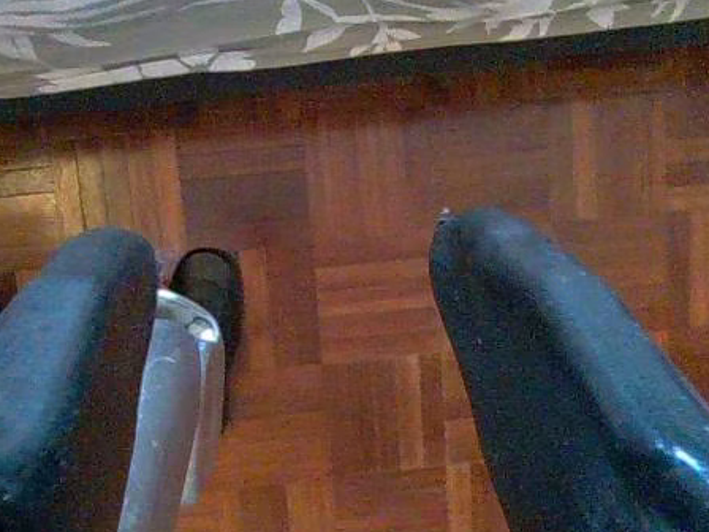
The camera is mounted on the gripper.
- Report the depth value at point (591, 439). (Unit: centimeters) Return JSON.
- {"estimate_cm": 6.2}
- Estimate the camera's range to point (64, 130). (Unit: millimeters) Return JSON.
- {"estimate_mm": 613}
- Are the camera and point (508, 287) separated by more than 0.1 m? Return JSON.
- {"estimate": false}
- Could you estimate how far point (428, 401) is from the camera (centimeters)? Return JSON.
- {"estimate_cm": 71.8}
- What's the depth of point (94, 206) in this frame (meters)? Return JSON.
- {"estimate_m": 0.630}
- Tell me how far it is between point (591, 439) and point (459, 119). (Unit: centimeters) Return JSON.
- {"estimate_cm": 64.8}
